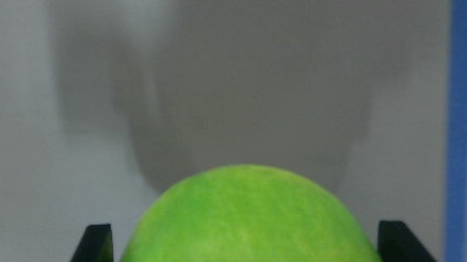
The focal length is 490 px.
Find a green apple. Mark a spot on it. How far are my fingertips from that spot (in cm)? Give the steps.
Where the fingertips would meet: at (242, 238), depth ≈ 16.0 cm
Green apple: at (242, 240), depth ≈ 12.3 cm
Forward = object depth - fingertip depth = 12.3 - 16.0 = -3.7 cm
Right of the fingertips ≈ -0.3 cm
Down from the fingertips ≈ -1.3 cm
Distance = √(forward² + right² + down²) = √((-3.7)² + (-0.3)² + (-1.3)²) = 3.9 cm
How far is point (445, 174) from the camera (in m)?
0.20
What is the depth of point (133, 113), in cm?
18.8
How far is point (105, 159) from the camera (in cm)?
19.3
